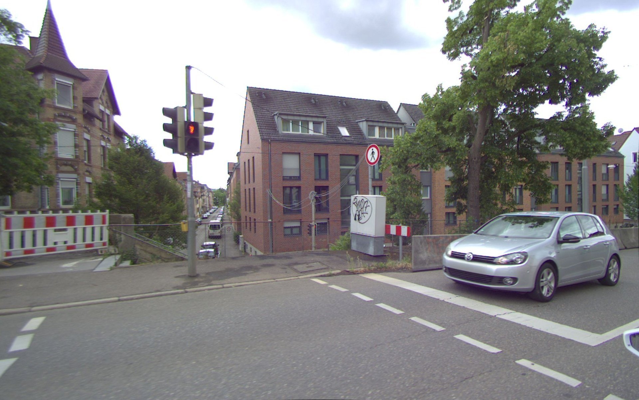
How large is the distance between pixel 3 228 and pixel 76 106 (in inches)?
772

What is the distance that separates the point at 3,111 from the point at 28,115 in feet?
4.76

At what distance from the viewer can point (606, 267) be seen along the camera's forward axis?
6.56m

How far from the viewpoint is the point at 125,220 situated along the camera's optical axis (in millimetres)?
7022

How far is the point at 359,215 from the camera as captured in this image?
372 inches

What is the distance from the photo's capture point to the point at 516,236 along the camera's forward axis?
6.00 meters

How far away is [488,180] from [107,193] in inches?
666

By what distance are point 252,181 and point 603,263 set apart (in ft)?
88.2

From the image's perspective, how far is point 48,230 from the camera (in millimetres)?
9328

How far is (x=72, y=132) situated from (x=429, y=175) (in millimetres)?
30923

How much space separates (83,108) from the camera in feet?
75.9

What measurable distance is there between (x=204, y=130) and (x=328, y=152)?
22948 mm

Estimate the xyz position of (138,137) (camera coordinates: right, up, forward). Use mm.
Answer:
(-7439, 2546, 13298)

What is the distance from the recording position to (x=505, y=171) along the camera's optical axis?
46.9 feet

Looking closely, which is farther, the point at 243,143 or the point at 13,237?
the point at 243,143

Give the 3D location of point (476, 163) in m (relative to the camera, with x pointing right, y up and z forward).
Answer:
(6.92, 1.68, 14.65)

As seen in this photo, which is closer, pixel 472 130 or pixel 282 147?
pixel 472 130

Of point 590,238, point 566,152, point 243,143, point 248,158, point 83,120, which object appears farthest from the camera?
point 243,143

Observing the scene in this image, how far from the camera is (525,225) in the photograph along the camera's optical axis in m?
7.80

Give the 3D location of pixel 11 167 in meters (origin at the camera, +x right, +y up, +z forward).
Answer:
(-8.67, 0.93, 9.15)

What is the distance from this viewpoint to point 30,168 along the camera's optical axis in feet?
31.8

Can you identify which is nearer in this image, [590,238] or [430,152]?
[590,238]

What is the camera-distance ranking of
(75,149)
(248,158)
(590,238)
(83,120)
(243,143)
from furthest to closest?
1. (243,143)
2. (248,158)
3. (83,120)
4. (75,149)
5. (590,238)
